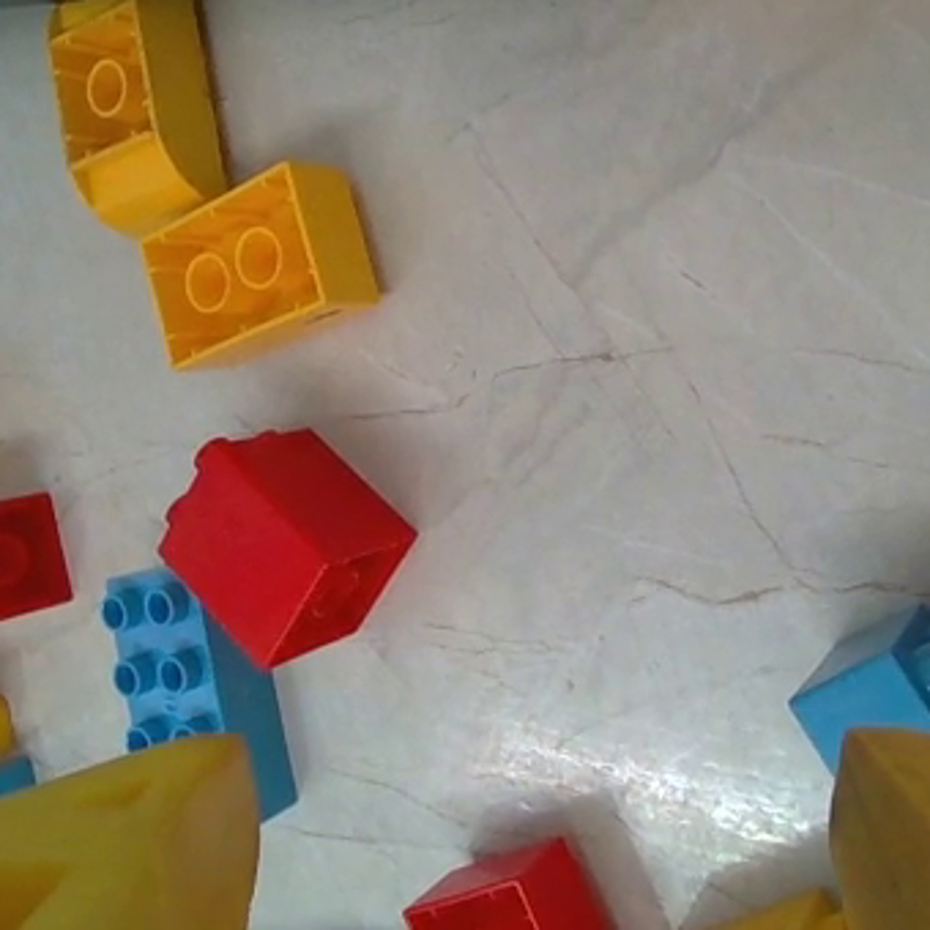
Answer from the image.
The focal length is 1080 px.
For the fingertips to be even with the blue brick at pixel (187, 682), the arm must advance 0.12 m.
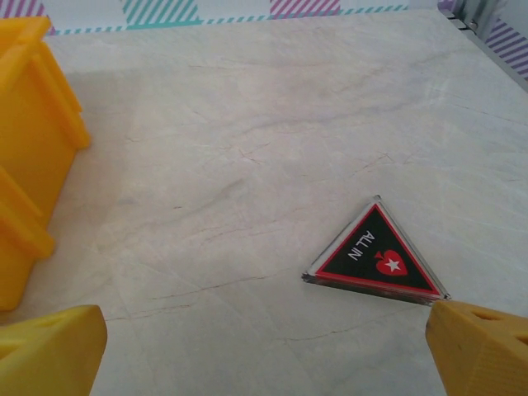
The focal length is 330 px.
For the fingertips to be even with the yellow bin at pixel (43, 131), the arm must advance 0.12 m.
